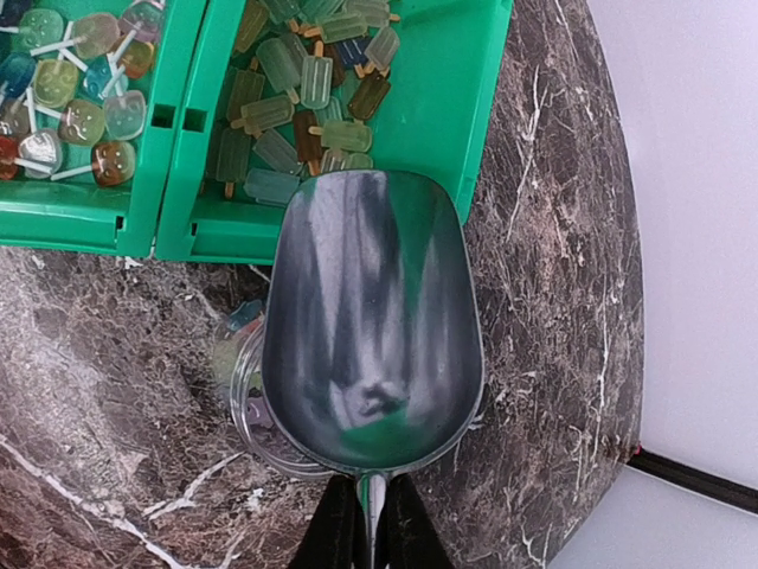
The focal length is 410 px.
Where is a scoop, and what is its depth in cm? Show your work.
Position in the image: (374, 368)
Opposite edges: (262, 369), (482, 369)
Size in the image = 482 - 262 = 220 px
True size ≈ 5.8 cm
Distance from the camera = focal length * true size / size in the image = 410 * 5.8 / 220 = 10.8 cm
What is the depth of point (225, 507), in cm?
21.0
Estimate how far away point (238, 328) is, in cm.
19.0
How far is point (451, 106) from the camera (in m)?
0.169
